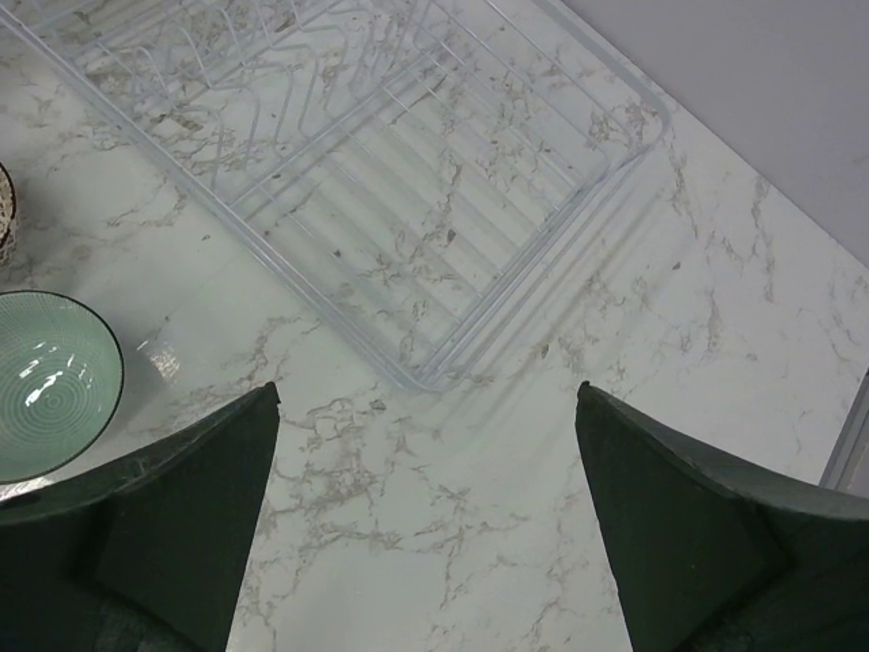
Q: Determine the axial distance between the fingertips and the mint-green bowl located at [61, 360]. Reply in plain English.
A: I'd say 12.6 cm.
Q: Is the mint-green bowl further left than the gripper is?
A: Yes
Q: Still short of the rack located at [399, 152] after the jaws advance 19 cm straight ahead?
A: Yes
Q: How far should the hand move laterally to line up with the rack? Reply in plain English.
A: Roughly 2.5 cm left for the rack.
